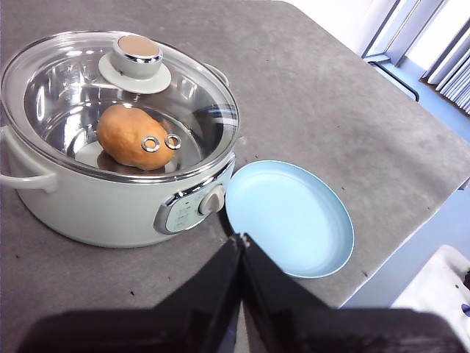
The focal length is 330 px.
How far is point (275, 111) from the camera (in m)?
0.68
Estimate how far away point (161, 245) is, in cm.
41.1
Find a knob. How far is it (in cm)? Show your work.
Pixel: (211, 204)
Opposite edges: (201, 213), (224, 191)
Size in the image = √((224 − 201)² + (213 − 191)²) = 32 px
Physical size ≈ 3.5 cm
Distance from the camera = focal length × physical size / size in the image = 330 × 3.5 / 32 = 36.1 cm
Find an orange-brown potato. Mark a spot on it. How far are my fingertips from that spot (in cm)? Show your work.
Where the fingertips would meet: pixel (240, 244), depth ≈ 13.3 cm
Orange-brown potato: pixel (123, 126), depth ≈ 37.4 cm
Ahead = object depth − fingertip depth = 37.4 − 13.3 = 24.1 cm
Right of the fingertips ≈ -13.1 cm
Down from the fingertips ≈ -8.3 cm
Total distance = √(ahead² + right² + down²) = √(24.1² + (-13.1)² + (-8.3)²) = 28.7 cm
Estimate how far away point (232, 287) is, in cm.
10.2
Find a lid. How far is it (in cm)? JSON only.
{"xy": [56, 92], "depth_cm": 37.5}
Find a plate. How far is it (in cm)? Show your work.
Pixel: (277, 202)
Opposite edges: (236, 172), (346, 261)
Size in the image = √((346 − 236)² + (261 − 172)²) = 141 px
Physical size ≈ 20.2 cm
Distance from the camera = focal length × physical size / size in the image = 330 × 20.2 / 141 = 47.3 cm
